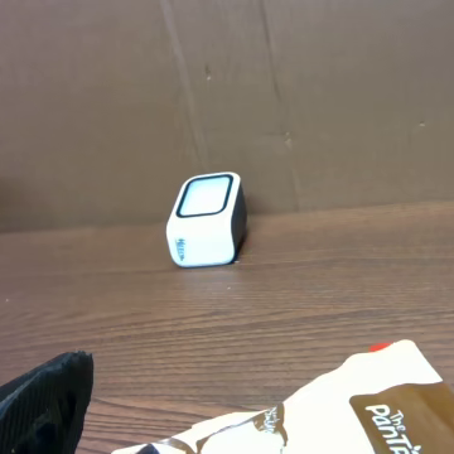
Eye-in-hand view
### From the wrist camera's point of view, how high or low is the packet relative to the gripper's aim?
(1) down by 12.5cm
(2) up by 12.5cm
(1) down by 12.5cm

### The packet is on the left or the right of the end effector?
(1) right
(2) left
(1) right

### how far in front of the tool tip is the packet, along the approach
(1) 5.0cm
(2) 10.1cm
(2) 10.1cm

